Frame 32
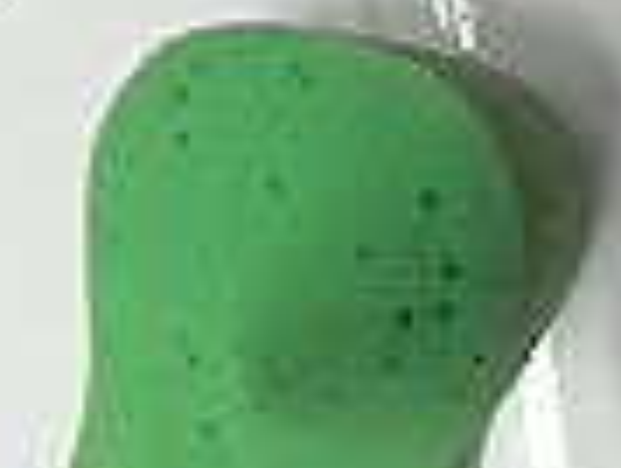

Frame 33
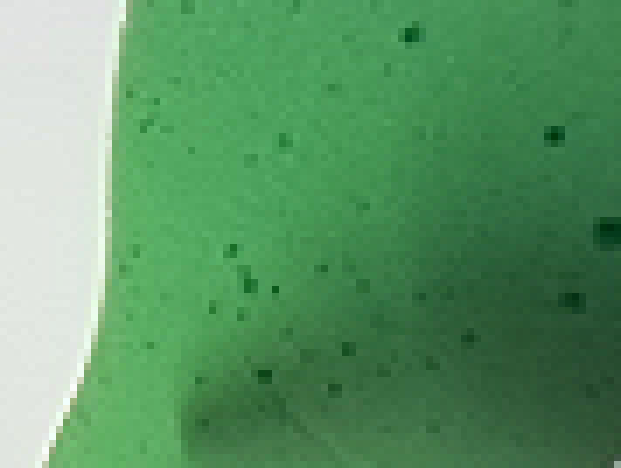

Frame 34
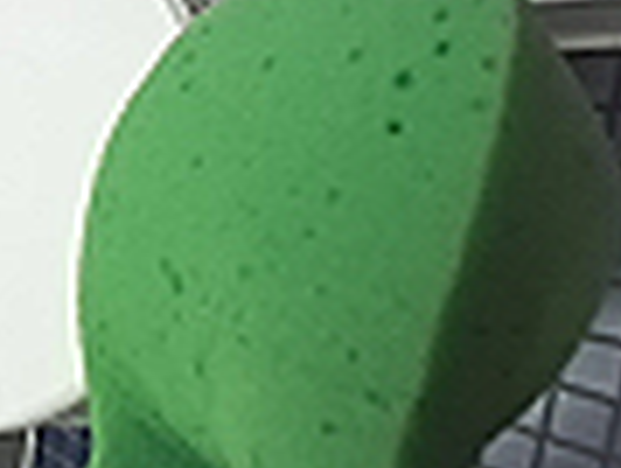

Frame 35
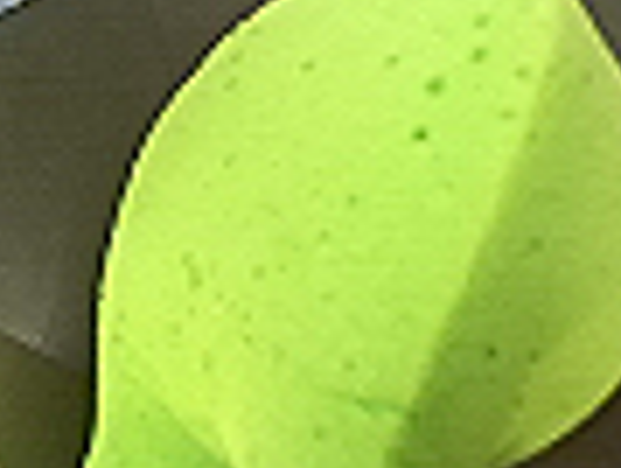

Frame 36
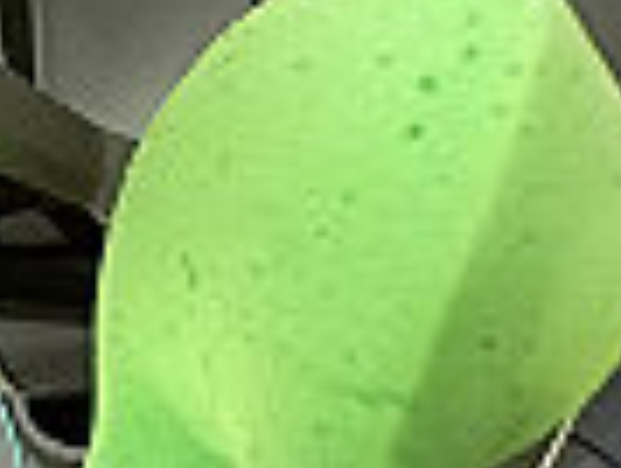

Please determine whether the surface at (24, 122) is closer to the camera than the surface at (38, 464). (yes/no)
Yes.
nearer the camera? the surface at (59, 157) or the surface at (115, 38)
The surface at (59, 157).
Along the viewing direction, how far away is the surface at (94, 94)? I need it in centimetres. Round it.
43 centimetres.
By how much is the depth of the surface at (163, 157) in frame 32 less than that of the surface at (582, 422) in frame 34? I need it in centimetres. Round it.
42 centimetres.
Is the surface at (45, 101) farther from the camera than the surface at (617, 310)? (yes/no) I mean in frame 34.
No.
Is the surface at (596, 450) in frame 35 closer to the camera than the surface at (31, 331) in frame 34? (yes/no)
Yes.
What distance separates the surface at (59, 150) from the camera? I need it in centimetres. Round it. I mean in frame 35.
34 centimetres.
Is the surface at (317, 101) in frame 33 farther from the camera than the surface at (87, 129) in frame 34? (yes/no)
No.
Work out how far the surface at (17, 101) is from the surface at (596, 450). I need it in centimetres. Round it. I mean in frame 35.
34 centimetres.
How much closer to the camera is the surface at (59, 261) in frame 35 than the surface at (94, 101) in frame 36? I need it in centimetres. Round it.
11 centimetres.
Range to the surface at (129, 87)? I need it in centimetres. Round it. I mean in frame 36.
43 centimetres.
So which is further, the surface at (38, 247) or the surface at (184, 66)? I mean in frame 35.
The surface at (38, 247).
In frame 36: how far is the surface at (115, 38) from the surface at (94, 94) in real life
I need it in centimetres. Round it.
4 centimetres.
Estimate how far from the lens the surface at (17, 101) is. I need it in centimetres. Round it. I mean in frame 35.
35 centimetres.
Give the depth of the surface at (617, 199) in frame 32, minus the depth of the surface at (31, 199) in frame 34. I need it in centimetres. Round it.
-16 centimetres.
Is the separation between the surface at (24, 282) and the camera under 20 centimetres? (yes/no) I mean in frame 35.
No.
